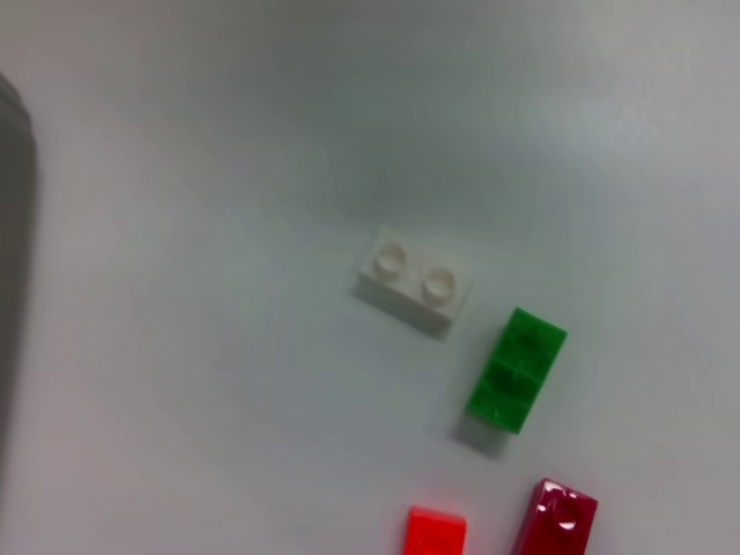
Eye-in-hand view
Are the camera and pixel 74,431 separated by more than 130 millimeters?
Answer: yes
Camera distance of pixel 559,54 in millimeters? Leave out the unit.
Answer: 226
Find the depth of pixel 717,276. (Unit: millimeters) Leave out the unit.
Answer: 208
How much distance lies between pixel 58,207 and pixel 717,276, point to point in millimeters? Leave out the unit.
Answer: 203
Give me the depth of pixel 177,341. (Unit: millimeters) Leave out the unit.
Answer: 216
Say the depth of pixel 378,245. (Unit: millimeters) Leave out the unit.
Answer: 209
what is distance of pixel 58,207 to the camera
(Unit: millimeters) Leave out the unit.
Answer: 227
